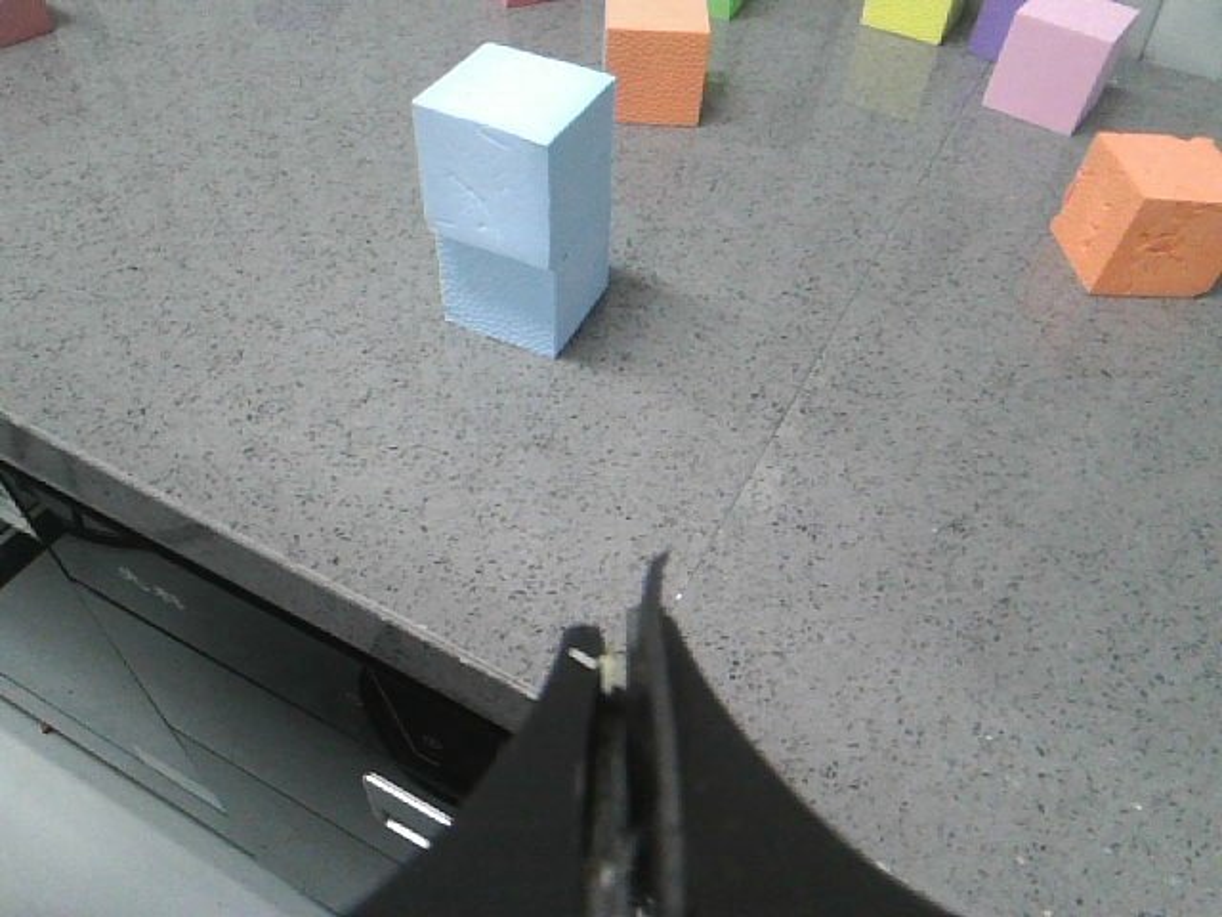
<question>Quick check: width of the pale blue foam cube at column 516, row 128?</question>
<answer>8 cm</answer>
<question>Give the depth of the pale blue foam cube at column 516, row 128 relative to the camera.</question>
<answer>35 cm</answer>
